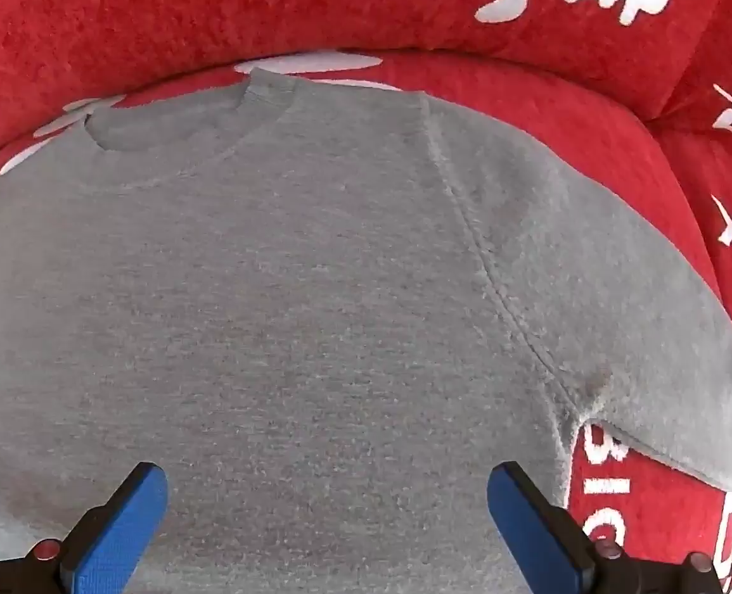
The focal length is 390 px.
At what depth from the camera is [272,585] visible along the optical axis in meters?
0.12

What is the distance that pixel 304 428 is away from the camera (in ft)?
0.48

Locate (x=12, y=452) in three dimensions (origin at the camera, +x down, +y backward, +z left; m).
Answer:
(0.075, -0.132, 0.187)

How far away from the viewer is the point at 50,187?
0.19m

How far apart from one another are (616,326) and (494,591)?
0.14m

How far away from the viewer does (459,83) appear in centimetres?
23.8

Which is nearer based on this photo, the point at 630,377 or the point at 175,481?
the point at 175,481

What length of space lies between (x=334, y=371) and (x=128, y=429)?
3.78 inches

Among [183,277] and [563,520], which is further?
[183,277]

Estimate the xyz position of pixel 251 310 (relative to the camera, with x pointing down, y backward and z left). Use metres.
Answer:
(0.005, -0.162, 0.048)

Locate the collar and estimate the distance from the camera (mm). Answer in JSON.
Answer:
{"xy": [184, 127], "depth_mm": 206}

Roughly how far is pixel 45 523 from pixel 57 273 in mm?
136

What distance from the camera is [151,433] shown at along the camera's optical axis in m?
0.14

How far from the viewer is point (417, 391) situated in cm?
15.4

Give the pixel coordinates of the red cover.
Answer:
[83, 19]

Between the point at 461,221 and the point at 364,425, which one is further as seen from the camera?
the point at 461,221

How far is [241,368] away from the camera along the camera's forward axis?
0.15m

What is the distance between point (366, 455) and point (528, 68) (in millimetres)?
298

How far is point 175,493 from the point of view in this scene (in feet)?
0.44
